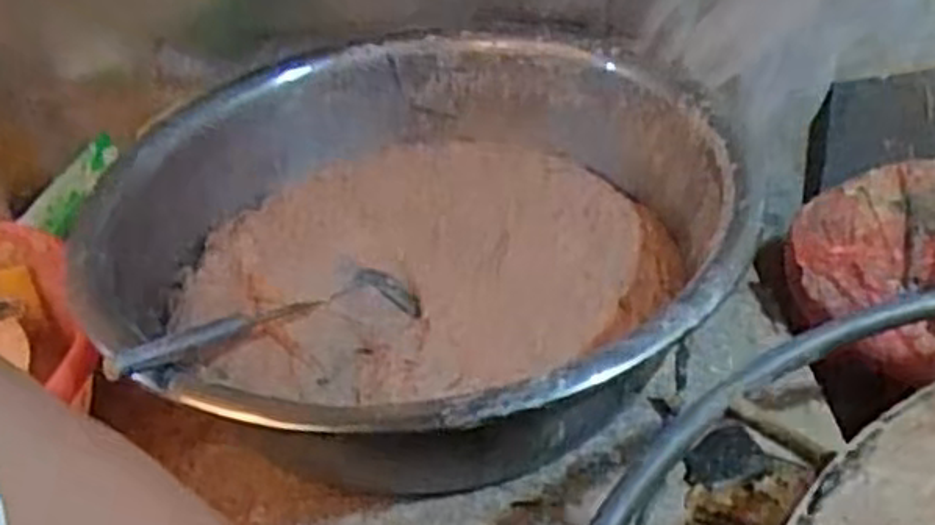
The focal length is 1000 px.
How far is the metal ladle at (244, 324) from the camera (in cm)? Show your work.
Endpoints: (102, 362), (416, 296)
True span ~ 27.3 cm
Span in the image = sqrt((416 - 102)**2 + (362 - 296)**2) = 321 px
Distance = focal length * true span / span in the image = 1000 * 27.3 / 321 = 85.0 cm
